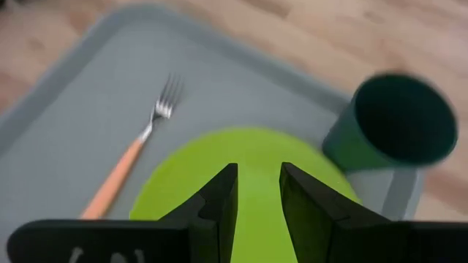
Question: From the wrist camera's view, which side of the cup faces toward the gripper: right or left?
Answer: Left.

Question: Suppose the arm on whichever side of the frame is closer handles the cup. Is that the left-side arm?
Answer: No.

